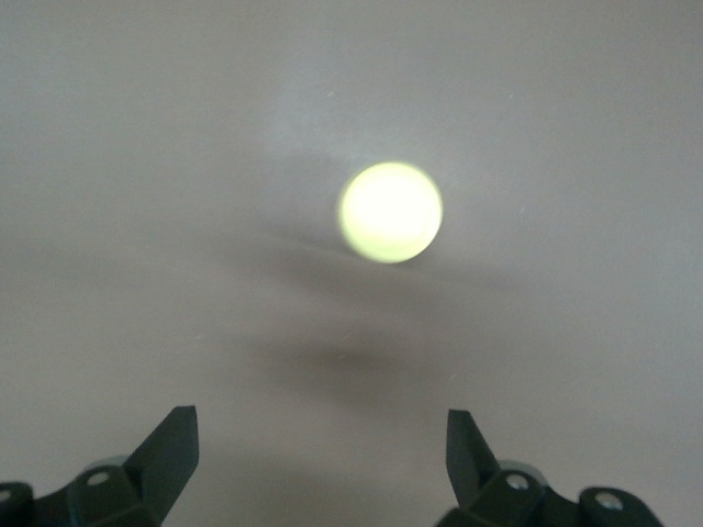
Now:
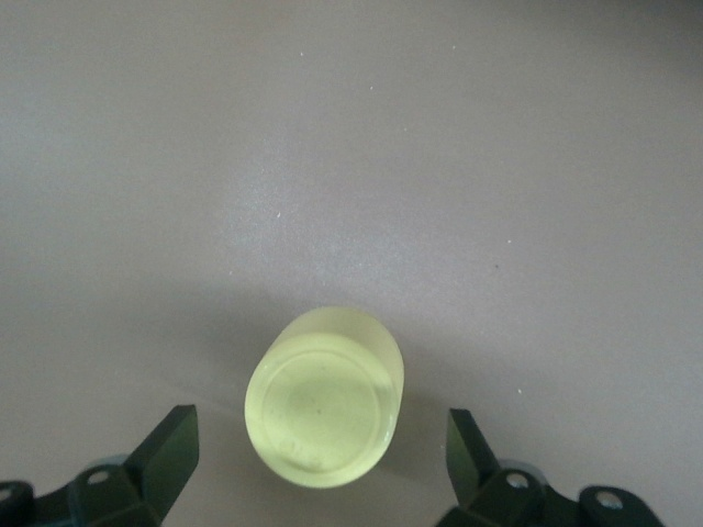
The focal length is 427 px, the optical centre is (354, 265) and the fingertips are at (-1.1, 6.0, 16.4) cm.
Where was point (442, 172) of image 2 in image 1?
[454, 45]
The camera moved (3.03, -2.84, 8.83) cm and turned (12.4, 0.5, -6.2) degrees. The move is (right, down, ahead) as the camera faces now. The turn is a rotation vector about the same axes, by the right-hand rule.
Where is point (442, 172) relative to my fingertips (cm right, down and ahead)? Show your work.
Same point in image 1: (454, 45)
Lens distortion: small, but there's too little parallax to triangulate reliably
Estimated depth ≈ 24.1 cm
Right of the camera = (x - centre x) * depth / focal length = (442 - 354) * 24.1 / 427 = 5.0 cm
Down from the camera = (y - centre y) * depth / focal length = (172 - 265) * 24.1 / 427 = -5.2 cm
Offset = (right, down, depth) - fingertips = (5.0, -5.2, 24.1) - (-1.1, 6.0, 16.4) = (6.1, -11.2, 7.7) cm
Would the fingertips close on that exact spot? no
